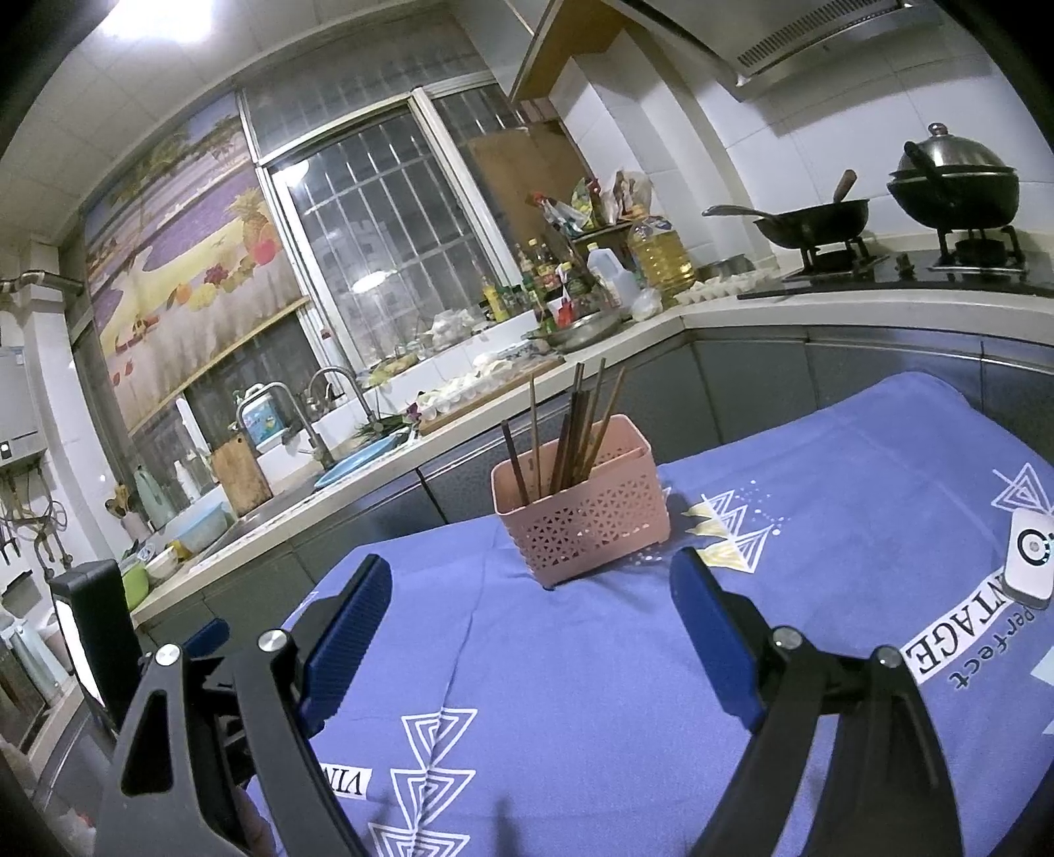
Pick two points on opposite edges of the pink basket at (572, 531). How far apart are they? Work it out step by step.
True span ≈ 15.6 cm
Edges: (509, 532), (656, 471)
Apparent span = √((656 - 509)² + (532 - 471)²) = 159 px
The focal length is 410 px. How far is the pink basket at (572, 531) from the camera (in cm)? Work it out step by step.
Depth = focal length × true span / apparent span = 410 × 15.6 / 159 = 40.2 cm
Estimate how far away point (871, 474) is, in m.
0.32
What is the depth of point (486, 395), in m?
0.96
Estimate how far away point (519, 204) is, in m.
1.36
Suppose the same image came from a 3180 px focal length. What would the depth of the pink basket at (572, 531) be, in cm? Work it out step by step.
Depth = focal length × true span / apparent span = 3180 × 15.6 / 159 = 312.0 cm
